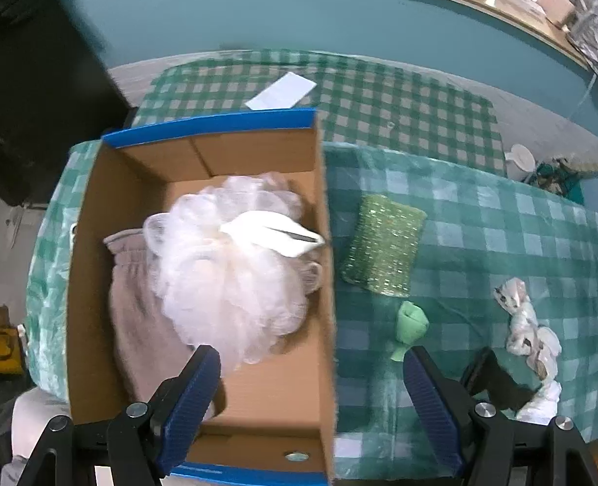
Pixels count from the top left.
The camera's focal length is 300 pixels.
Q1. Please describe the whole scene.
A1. An open cardboard box with blue edges sits on a green checkered tablecloth, holding a fluffy white mesh puff and a greyish-brown cloth. To its right are a sparkly green item, a small bright green item, a black item and a twisted whitish cloth. Two dark gripper fingers reach in from the bottom of the view.

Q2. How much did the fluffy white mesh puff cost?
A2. I can't tell its price from the photo.

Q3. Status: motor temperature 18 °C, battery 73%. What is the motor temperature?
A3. 18 °C

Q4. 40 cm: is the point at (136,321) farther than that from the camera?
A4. nope

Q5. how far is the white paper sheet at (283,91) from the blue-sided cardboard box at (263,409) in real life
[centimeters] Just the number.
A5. 81.8

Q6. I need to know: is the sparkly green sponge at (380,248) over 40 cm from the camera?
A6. nope

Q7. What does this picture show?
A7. It shows a gripper above a table with a checkered cloth, an open box and several small soft items.

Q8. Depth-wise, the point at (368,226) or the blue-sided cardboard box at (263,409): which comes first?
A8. blue-sided cardboard box at (263,409)

